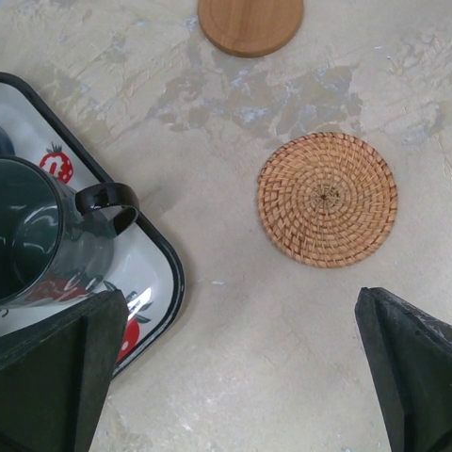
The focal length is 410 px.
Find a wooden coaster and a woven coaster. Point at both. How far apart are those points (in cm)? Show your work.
Wooden coaster: pixel (248, 27), depth ≈ 34.0 cm
Woven coaster: pixel (326, 181), depth ≈ 31.4 cm
Offset across the image ≈ 14.7 cm
Depth offset = 34.0 - 31.4 = 2.6 cm
Straight-line distance = √(offset across the image² + depth offset²) = √(14.7² + 2.6²) = 14.9 cm
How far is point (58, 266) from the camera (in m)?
0.23
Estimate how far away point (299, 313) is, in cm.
30.1
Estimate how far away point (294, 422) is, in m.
0.29
